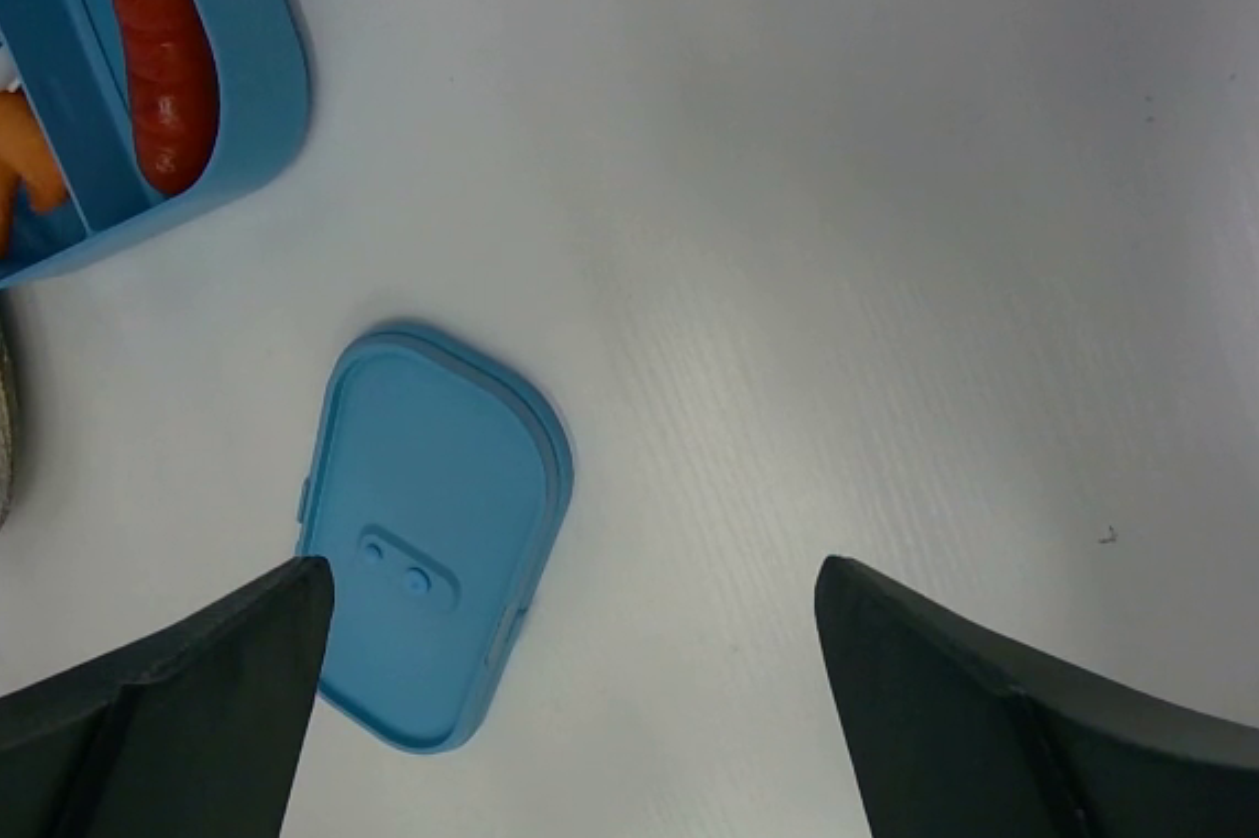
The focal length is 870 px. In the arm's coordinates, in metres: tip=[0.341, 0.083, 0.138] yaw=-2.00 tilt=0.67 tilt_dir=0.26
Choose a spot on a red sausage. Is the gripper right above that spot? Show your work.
Red sausage: pixel (172, 91)
Spot straight below the gripper: (766, 390)
Error right in the picture ≈ -0.192 m
Error up in the picture ≈ 0.085 m
Picture right, in the arm's axes = (cos(yaw), sin(yaw)) = (cos(-2.00), sin(-2.00)) = (-0.416, -0.909)
Picture up, in the arm's axes = (-sin(yaw), cos(yaw)) = (0.909, -0.416)
Move = error right × picture right + error up × picture up = -0.192 × (-0.416, -0.909) + 0.085 × (0.909, -0.416) = (0.157, 0.139) m
New position = tip + move = (0.341, 0.083) + (0.157, 0.139) = (0.498, 0.222) m
Distance to move = √(0.157² + 0.139²) = 0.210 m
Lined up (within 0.02 m)? 0.210 ≥ 0.02, so no
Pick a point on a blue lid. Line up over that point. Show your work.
Blue lid: pixel (436, 487)
Spot straight below the gripper: (766, 390)
Error right in the picture ≈ -0.116 m
Error up in the picture ≈ -0.050 m
Picture right, in the arm's axes = (cos(yaw), sin(yaw)) = (cos(-2.00), sin(-2.00)) = (-0.416, -0.909)
Picture up, in the arm's axes = (-sin(yaw), cos(yaw)) = (0.909, -0.416)
Move = error right × picture right + error up × picture up = -0.116 × (-0.416, -0.909) + (-0.050) × (0.909, -0.416) = (0.003, 0.126) m
New position = tip + move = (0.341, 0.083) + (0.003, 0.126) = (0.344, 0.209) m
Distance to move = √(0.003² + 0.126²) = 0.126 m
Lined up to begin with (within 0.02 m)? 0.126 ≥ 0.02, so no
